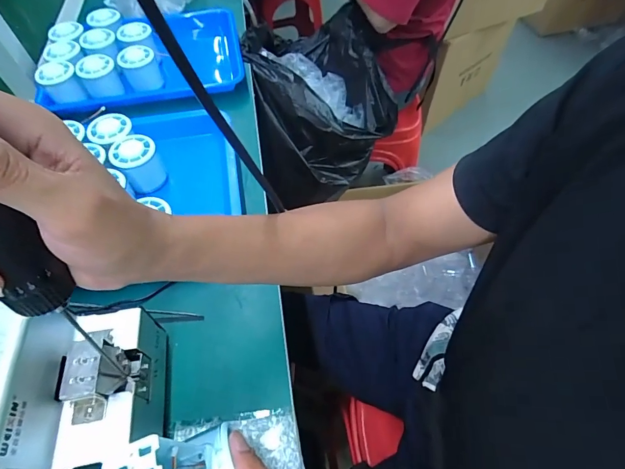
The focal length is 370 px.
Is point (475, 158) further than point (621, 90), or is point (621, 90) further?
point (475, 158)

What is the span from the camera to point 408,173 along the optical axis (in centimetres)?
105.1

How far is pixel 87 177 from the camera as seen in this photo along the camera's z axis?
0.558ft

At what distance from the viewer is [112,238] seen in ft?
0.559

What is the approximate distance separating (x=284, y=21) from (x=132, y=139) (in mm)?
1742

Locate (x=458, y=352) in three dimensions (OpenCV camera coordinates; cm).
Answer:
(14.4, 11.7, 36.3)

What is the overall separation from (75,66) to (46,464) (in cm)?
55.1

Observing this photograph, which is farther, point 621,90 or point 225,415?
point 225,415

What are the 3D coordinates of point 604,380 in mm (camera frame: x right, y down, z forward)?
(155, 78, 196)

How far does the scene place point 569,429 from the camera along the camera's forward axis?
21.0cm

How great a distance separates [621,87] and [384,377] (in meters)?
0.466

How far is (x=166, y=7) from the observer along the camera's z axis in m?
0.770

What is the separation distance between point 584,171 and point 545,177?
0.023 metres

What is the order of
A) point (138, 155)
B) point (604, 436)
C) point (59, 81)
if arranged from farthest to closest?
1. point (59, 81)
2. point (138, 155)
3. point (604, 436)

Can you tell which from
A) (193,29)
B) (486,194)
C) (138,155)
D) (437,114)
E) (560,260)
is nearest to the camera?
(560,260)

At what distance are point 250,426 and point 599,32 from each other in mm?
2593

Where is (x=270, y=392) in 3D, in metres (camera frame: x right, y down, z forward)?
(-0.042, 0.160, 0.372)

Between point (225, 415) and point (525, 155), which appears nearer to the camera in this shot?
point (525, 155)

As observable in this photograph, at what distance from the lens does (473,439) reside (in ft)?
1.028

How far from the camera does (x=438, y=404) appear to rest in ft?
1.428

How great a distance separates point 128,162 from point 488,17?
1.400 meters

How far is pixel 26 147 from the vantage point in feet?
0.524

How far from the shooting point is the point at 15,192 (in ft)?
0.451
